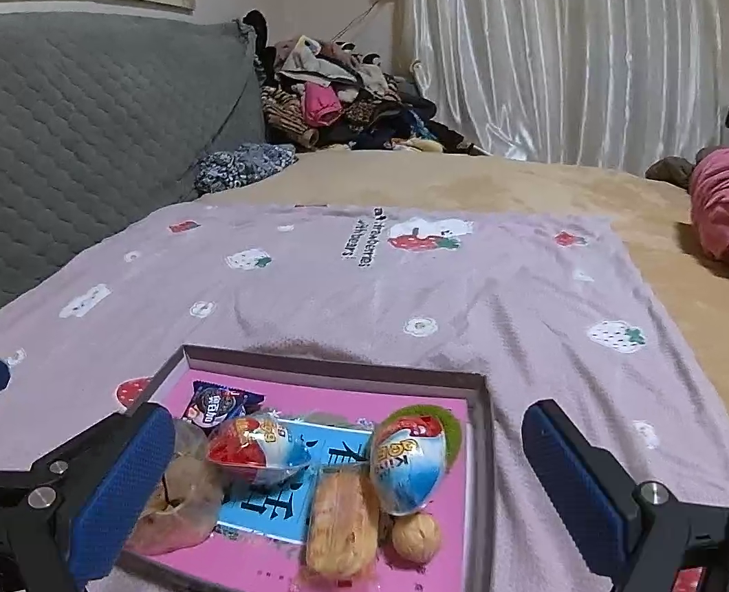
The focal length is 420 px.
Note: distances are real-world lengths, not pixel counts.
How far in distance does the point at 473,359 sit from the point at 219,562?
29.5cm

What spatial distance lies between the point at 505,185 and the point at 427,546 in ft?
3.316

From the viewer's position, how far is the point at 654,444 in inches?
11.43

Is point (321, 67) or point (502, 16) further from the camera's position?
point (502, 16)

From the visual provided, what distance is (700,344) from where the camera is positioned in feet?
1.349

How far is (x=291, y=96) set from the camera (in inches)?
66.86

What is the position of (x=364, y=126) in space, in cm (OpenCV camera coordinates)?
(0.5, -72.8, 171.6)

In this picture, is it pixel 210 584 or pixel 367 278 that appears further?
pixel 367 278

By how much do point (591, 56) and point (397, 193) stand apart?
1.981 meters

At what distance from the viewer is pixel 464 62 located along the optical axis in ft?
6.811

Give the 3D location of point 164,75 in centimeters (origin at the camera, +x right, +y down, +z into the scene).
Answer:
(-58.7, -64.5, 102.0)

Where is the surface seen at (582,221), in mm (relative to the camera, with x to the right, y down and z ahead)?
(444, -147, 770)

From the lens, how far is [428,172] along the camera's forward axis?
1.206m

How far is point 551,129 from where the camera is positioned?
2.184 m

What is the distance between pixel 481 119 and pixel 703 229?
5.875ft

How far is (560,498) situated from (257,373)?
356 millimetres

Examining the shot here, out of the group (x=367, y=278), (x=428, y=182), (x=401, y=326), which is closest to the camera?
(x=401, y=326)

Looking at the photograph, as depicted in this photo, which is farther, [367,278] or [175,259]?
[175,259]

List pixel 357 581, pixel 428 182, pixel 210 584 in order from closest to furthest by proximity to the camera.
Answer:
1. pixel 210 584
2. pixel 357 581
3. pixel 428 182

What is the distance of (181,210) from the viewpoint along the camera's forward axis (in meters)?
0.880

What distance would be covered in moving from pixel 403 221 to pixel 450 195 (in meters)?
0.262

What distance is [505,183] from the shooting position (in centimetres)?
109.8

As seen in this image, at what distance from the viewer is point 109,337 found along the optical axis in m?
0.461
